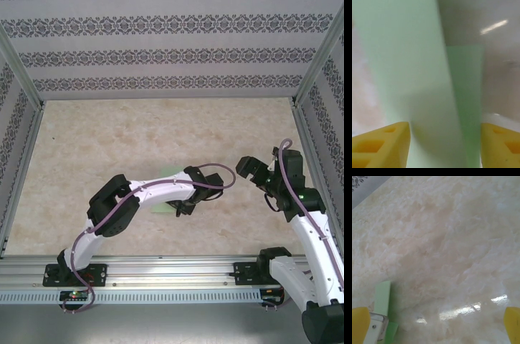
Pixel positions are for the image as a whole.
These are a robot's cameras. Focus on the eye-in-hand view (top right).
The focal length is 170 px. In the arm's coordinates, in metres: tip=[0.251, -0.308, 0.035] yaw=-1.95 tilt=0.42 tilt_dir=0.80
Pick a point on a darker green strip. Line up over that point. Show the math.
Darker green strip: at (465, 93)
Spot straight below the gripper: (444, 130)
Offset right in the picture ~ 0.007 m
Offset up in the picture ~ 0.016 m
Picture right, in the arm's axes = (cos(yaw), sin(yaw)) = (cos(-1.95), sin(-1.95)) = (-0.370, -0.929)
Picture up, in the arm's axes = (-sin(yaw), cos(yaw)) = (0.929, -0.370)
Move = offset right * picture right + offset up * picture up = 0.007 * (-0.370, -0.929) + 0.016 * (0.929, -0.370) = (0.012, -0.012) m
Target = tip + move = (0.251, -0.308) + (0.012, -0.012) = (0.263, -0.320) m
Length of the move = sqrt(0.012**2 + (-0.012)**2) = 0.017 m
Lined up before the move (within 0.02 m)? 0.017 < 0.02, so yes
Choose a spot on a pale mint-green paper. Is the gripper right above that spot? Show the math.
Pale mint-green paper: at (401, 51)
Spot straight below the gripper: (444, 130)
Offset right in the picture ~ -0.027 m
Offset up in the picture ~ 0.043 m
Picture right, in the arm's axes = (cos(yaw), sin(yaw)) = (cos(-1.95), sin(-1.95)) = (-0.370, -0.929)
Picture up, in the arm's axes = (-sin(yaw), cos(yaw)) = (0.929, -0.370)
Move = offset right * picture right + offset up * picture up = -0.027 * (-0.370, -0.929) + 0.043 * (0.929, -0.370) = (0.050, 0.009) m
Target = tip + move = (0.251, -0.308) + (0.050, 0.009) = (0.301, -0.299) m
Length of the move = sqrt(0.050**2 + 0.009**2) = 0.051 m
Lined up (within 0.02 m)? 0.051 >= 0.02, so no
